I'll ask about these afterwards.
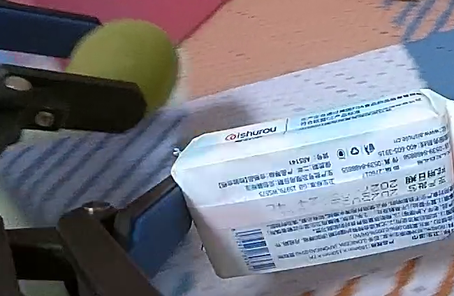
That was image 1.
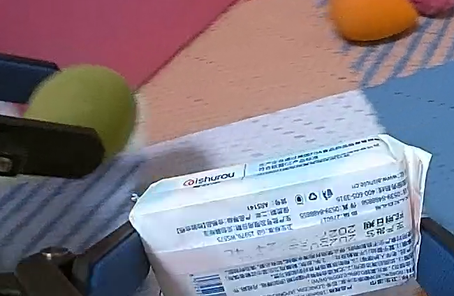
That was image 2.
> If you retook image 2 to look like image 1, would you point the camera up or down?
down
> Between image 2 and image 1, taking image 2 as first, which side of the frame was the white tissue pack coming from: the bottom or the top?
the bottom
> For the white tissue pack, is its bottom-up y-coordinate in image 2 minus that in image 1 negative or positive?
negative
